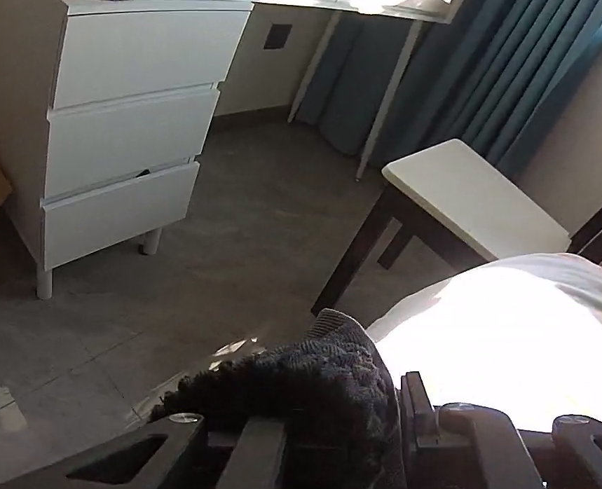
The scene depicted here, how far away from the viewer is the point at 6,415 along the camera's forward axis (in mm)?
811

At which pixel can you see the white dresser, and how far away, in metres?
(125, 99), 0.828 metres

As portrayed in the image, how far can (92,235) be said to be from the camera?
3.237 ft

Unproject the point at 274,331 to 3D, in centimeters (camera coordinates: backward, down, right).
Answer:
(-117.8, 19.4, -6.2)

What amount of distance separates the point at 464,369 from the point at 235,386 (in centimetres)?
28.3

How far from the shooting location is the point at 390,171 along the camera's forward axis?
101.1 cm

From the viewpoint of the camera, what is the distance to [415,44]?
1578 mm

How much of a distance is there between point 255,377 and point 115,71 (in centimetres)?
79.8

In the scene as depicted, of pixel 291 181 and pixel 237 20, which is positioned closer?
pixel 237 20

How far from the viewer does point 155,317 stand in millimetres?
1089

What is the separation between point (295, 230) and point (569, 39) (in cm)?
97.2

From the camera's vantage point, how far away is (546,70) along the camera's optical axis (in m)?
1.37

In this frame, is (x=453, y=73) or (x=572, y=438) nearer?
(x=572, y=438)

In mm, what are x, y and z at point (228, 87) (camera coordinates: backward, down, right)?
(-1605, -492, -240)

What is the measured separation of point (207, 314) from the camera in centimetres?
114.7

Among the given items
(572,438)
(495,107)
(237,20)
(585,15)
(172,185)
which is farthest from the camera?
(495,107)

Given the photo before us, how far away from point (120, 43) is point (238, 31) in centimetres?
24.3

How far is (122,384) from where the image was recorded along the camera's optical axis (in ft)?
3.11
